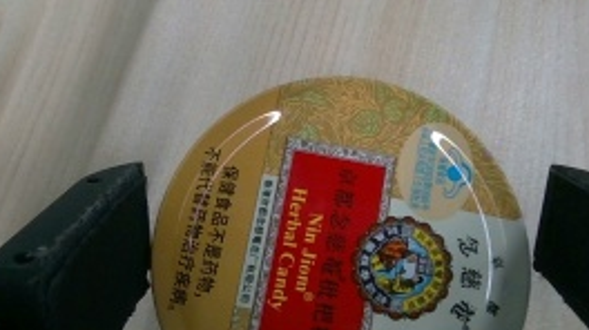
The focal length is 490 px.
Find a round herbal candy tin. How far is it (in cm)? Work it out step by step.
Location: (342, 264)
Edges: (155, 250), (527, 250)
Size in the image = 527 − 155 = 372 px
True size ≈ 6.9 cm
Distance from the camera = focal length × true size ÷ size in the image = 490 × 6.9 ÷ 372 = 9.1 cm
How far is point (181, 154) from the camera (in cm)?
11.8
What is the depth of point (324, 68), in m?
0.124
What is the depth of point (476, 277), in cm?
8.8
